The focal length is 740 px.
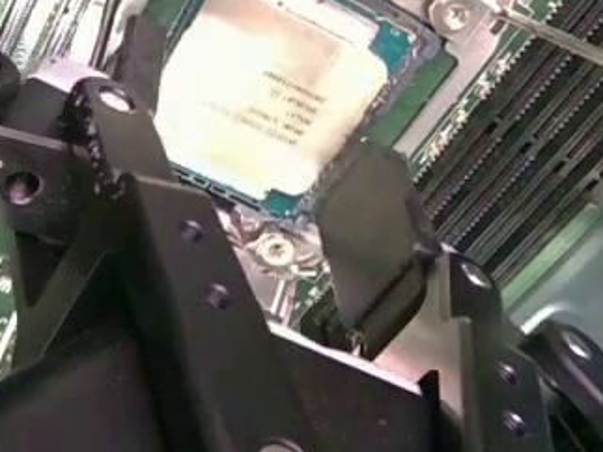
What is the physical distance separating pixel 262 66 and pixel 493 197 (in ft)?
0.227

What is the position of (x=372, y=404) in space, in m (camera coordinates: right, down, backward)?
(0.008, 0.021, -0.090)

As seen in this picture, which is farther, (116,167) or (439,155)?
(439,155)

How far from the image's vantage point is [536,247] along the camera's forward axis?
19.8 cm

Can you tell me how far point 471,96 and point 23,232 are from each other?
110 millimetres

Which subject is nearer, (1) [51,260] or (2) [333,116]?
(1) [51,260]

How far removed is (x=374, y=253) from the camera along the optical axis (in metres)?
0.136

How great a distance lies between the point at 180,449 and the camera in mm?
68

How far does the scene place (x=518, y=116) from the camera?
177 millimetres

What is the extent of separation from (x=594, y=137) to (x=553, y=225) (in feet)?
0.083

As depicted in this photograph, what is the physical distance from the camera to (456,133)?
17.9cm

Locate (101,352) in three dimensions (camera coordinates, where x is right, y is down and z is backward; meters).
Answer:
(-0.020, 0.013, -0.074)

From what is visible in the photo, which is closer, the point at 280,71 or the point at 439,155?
the point at 280,71

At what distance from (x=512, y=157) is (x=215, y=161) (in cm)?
7.1

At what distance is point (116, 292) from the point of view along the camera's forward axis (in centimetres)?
8.8

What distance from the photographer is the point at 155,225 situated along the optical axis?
0.082 metres

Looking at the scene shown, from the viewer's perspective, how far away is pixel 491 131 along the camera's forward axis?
17.8cm
